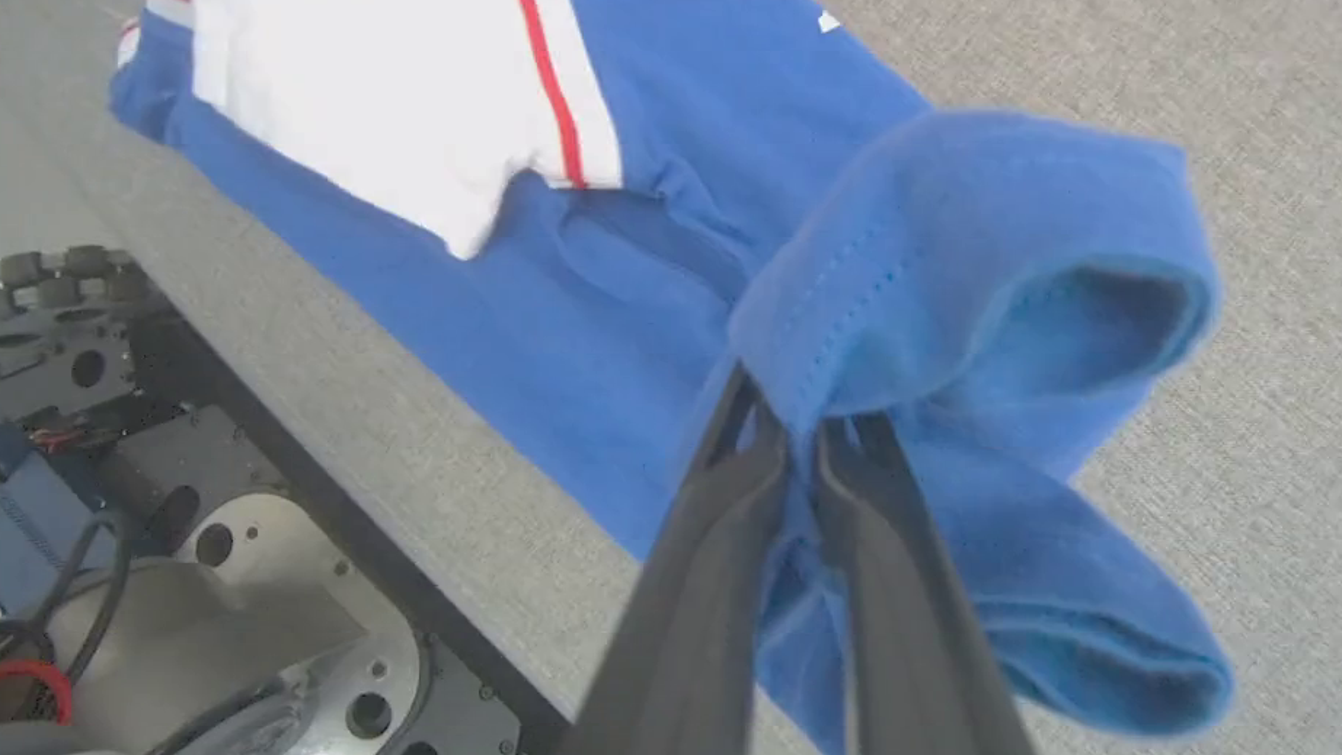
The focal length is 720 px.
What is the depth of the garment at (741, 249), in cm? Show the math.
Physical size ≈ 15.8 cm
Edges: (582, 502), (867, 52)
Size in pixels = √((867 − 582)² + (502 − 52)²) = 533 px
Depth = focal length × physical size ÷ size in pixels = 720 × 15.8 ÷ 533 = 21.3 cm
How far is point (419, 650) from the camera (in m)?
0.423
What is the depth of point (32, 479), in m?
0.424
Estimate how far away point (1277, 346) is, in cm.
20.2
